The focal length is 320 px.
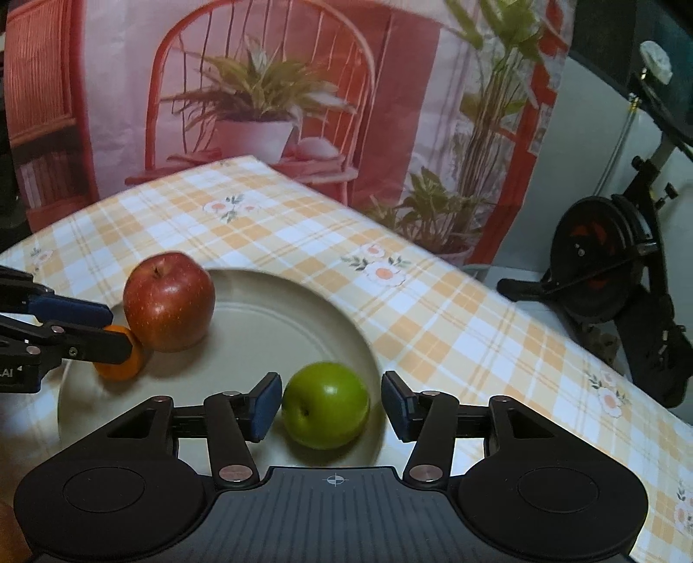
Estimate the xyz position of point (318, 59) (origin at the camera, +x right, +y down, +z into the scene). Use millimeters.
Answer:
(-22, -421, 443)

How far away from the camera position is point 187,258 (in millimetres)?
187

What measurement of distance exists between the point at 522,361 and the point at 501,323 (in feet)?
0.153

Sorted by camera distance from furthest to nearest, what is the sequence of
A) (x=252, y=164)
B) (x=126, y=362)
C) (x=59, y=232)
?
1. (x=252, y=164)
2. (x=59, y=232)
3. (x=126, y=362)

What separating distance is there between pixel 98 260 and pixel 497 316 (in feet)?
1.311

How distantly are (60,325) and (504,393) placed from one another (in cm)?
28.8

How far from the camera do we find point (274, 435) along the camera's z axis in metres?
0.169

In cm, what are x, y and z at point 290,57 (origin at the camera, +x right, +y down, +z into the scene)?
(-6.9, -41.6, 43.0)

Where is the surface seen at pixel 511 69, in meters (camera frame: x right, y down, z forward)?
(0.400, -0.519, 0.493)

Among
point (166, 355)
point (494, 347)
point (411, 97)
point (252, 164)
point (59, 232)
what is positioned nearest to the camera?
point (166, 355)

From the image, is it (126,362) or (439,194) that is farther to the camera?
(439,194)

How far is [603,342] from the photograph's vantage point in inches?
35.53

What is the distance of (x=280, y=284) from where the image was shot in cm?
23.3

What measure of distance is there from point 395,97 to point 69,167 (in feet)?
2.119

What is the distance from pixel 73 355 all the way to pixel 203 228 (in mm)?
230

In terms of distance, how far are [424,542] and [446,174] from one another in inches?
29.66

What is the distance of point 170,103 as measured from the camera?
0.429m

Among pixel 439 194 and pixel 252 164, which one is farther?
pixel 439 194

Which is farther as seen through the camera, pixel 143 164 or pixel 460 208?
pixel 460 208

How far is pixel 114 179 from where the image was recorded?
18.99 inches

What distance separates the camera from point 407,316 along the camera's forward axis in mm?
265

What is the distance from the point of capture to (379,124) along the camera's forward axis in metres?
0.563

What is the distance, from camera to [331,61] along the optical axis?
451 mm
